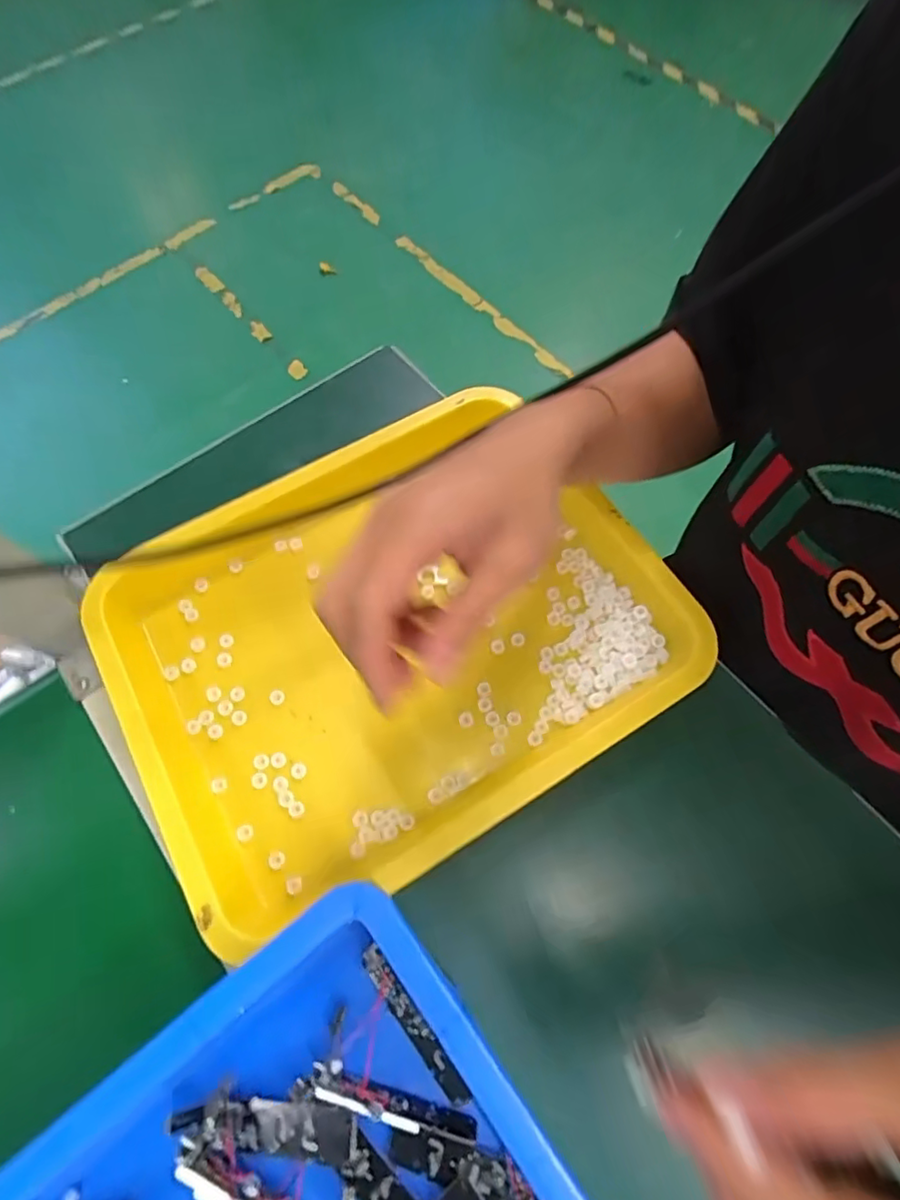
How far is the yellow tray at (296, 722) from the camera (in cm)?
36.5
